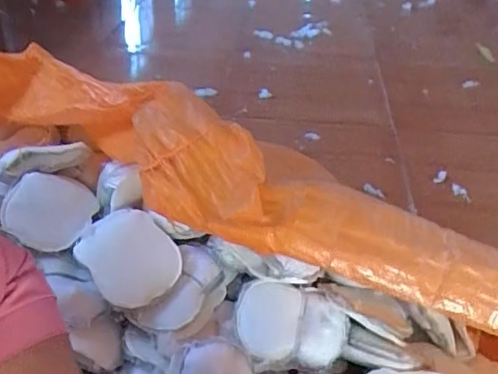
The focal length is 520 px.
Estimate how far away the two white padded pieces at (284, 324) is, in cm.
84.8
